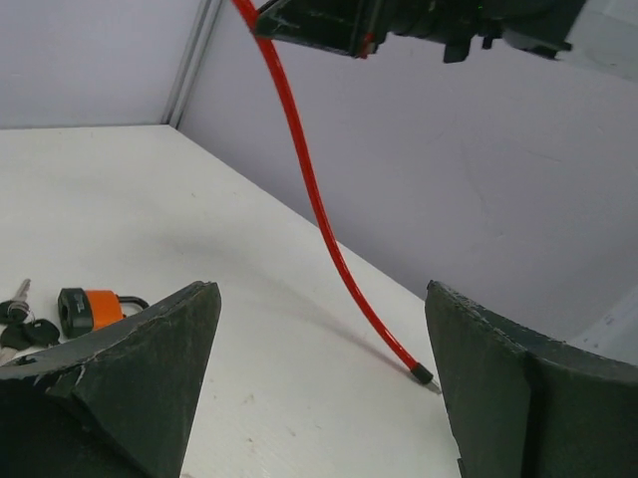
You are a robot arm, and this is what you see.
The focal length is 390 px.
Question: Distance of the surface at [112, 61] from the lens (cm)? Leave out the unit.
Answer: 61.2

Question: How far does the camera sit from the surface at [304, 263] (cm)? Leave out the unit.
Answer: 59.7

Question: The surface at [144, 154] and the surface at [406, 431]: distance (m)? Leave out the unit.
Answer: 0.550

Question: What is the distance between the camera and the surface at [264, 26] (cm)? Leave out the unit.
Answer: 29.8

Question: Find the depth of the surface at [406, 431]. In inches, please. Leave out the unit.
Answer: 16.5

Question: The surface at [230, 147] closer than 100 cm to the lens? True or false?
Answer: true

